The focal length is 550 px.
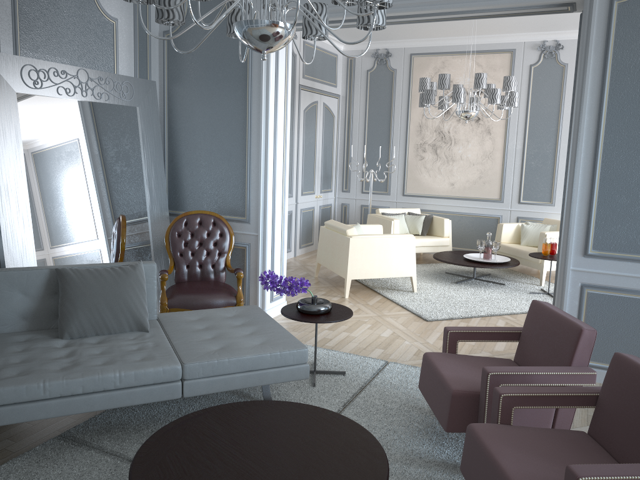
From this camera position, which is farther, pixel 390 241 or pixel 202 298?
pixel 390 241

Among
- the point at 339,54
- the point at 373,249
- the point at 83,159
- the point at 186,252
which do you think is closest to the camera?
the point at 83,159

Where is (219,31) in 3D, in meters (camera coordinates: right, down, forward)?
(-0.75, -1.47, 4.11)

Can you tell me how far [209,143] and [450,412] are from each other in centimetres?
282

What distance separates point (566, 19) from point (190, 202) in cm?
434

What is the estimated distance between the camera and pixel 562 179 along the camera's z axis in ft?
21.5

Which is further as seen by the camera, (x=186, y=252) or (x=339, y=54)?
(x=339, y=54)

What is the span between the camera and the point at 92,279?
2.73 m

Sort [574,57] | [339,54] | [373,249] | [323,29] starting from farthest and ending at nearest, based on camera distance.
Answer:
[339,54]
[574,57]
[373,249]
[323,29]

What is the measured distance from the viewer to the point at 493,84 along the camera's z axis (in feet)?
19.1

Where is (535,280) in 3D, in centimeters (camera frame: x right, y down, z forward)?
(229, 54, 589)

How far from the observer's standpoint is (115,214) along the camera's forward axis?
3.91 m

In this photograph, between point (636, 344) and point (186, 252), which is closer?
point (636, 344)

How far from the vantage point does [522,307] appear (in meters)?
4.81

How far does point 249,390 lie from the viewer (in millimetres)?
2980

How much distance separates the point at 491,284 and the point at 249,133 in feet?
10.00

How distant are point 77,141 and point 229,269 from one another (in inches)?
52.8

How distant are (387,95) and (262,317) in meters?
4.98

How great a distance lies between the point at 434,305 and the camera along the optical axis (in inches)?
188

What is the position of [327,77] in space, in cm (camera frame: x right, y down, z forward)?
(9, -198, 718)

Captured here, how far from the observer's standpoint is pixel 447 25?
6.22 meters

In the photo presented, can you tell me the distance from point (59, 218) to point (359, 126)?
4.82 metres

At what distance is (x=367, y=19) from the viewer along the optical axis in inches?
84.5
